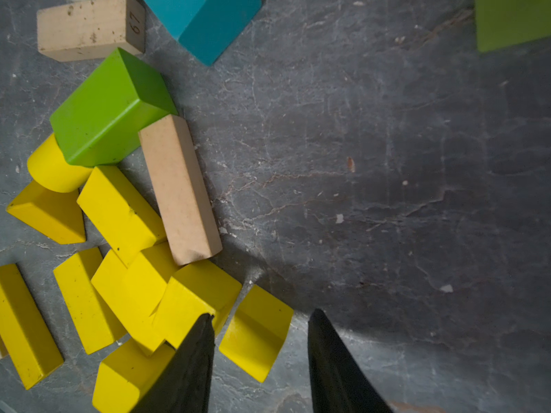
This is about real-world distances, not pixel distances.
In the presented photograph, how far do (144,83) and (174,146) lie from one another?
1.28 inches

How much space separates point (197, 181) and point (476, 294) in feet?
0.461

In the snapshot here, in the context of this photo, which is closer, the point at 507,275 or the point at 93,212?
the point at 507,275

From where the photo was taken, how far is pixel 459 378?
4.46 inches

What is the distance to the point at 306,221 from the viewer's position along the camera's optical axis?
0.122m

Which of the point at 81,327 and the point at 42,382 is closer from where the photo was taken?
the point at 81,327

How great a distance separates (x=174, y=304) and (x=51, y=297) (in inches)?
5.87

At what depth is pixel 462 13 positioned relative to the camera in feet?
0.324

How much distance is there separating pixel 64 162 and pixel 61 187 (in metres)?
0.020

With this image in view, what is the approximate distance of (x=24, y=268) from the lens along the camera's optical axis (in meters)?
0.182

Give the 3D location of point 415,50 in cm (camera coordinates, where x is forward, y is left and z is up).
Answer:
(10.4, -6.1, 6.4)

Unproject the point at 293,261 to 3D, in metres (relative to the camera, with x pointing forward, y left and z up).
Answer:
(0.126, -0.009, -0.027)

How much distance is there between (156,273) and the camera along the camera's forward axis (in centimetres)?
11.8

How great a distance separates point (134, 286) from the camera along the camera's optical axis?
0.412ft

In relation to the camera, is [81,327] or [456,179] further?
[81,327]

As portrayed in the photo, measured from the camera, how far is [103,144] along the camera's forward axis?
0.120 metres

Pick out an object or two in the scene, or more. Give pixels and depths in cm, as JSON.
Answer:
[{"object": "green block", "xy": [108, 110], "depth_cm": 11.0}, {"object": "tan block", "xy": [180, 190], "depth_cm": 12.2}]

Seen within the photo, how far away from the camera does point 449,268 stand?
0.360 ft
